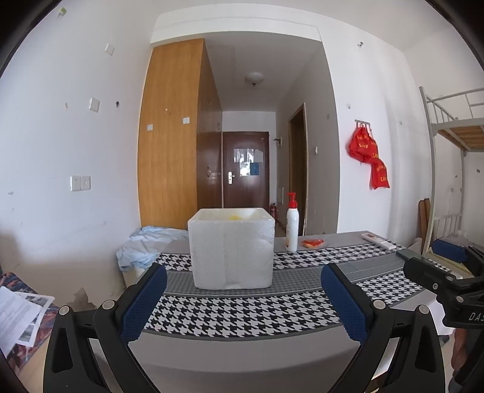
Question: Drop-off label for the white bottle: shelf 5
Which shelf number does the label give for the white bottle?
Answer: The label gives shelf 5 for the white bottle.

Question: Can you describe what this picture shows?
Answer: A robot's gripper fingers reach over a table with a houndstooth-patterned cloth, a white box and a white bottle, in a white-walled room with a wooden cabinet and a door behind.

Question: Give your best guess for how wide the foam box seen at (231, 248) is. No need to be exact. Don't use digits.
Answer: seventeen centimetres

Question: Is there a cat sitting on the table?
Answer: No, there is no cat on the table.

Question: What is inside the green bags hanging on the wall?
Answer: The hanging bags are red, not green; their contents can't be seen.

